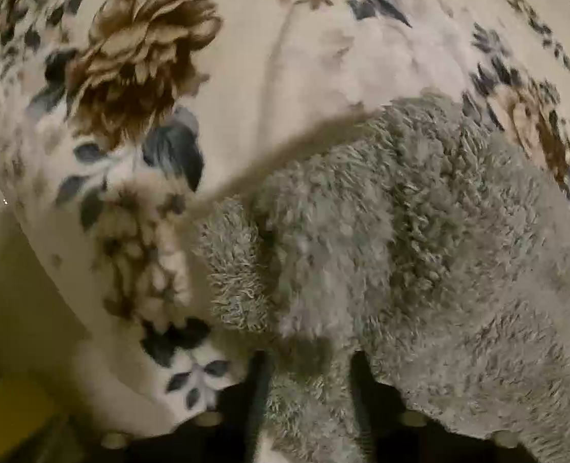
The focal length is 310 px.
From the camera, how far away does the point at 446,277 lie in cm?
16.5

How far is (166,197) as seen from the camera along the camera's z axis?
0.557 feet

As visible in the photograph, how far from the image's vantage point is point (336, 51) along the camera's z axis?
7.32 inches

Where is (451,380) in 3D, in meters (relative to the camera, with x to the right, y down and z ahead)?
(0.111, 0.097, 0.169)

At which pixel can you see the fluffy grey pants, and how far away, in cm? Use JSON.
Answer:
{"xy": [432, 248], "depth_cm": 16.8}

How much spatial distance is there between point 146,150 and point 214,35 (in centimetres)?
9.6

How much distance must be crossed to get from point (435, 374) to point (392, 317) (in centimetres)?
5.5

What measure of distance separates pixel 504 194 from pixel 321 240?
0.437ft

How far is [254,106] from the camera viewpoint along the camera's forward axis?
0.181 m

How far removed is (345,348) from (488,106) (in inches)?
8.41

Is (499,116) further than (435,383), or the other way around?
(499,116)

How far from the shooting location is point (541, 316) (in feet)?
0.570

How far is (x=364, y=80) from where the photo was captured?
0.604ft

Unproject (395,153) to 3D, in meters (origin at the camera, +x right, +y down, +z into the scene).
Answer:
(0.065, -0.049, 0.175)

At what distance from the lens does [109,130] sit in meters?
0.174

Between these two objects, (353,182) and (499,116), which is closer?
(353,182)

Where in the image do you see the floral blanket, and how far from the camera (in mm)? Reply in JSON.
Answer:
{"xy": [142, 60], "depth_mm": 182}

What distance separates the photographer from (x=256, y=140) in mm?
180
